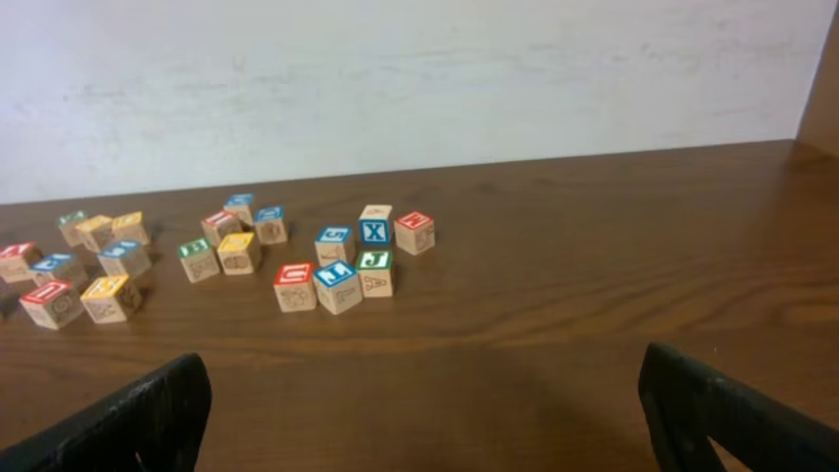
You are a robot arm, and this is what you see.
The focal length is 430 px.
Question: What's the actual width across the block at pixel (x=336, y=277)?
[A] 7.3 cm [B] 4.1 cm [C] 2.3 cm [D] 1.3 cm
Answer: [B] 4.1 cm

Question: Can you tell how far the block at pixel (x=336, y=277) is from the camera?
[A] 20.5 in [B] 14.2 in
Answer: [B] 14.2 in

